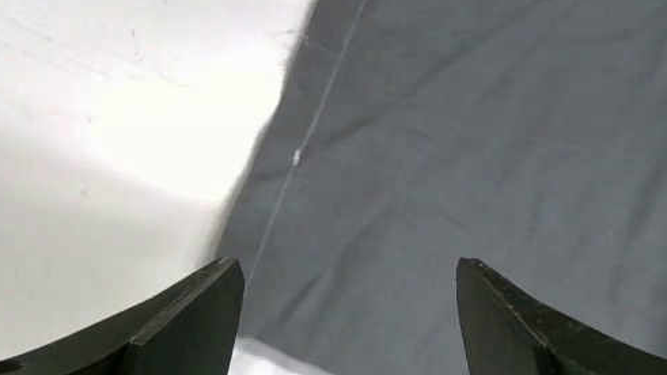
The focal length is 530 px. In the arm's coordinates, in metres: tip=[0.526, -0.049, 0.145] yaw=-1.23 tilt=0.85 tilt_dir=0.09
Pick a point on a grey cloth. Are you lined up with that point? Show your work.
Grey cloth: at (542, 80)
Going straight down, the gripper lands at: (291, 227)
Offset right in the image: about 0.134 m
Offset up in the image: about 0.075 m
Image right, in the arm's axes = (cos(yaw), sin(yaw)) = (cos(-1.23), sin(-1.23)) = (0.334, -0.942)
Image up, in the arm's axes = (-sin(yaw), cos(yaw)) = (0.942, 0.334)
Move = offset right * image right + offset up * image up = 0.134 * (0.334, -0.942) + 0.075 * (0.942, 0.334) = (0.115, -0.101) m
New position = tip + move = (0.526, -0.049) + (0.115, -0.101) = (0.641, -0.150) m
Length of the move = sqrt(0.115^2 + (-0.101)^2) = 0.153 m
Lined up (within 0.02 m)? 0.153 >= 0.02, so no
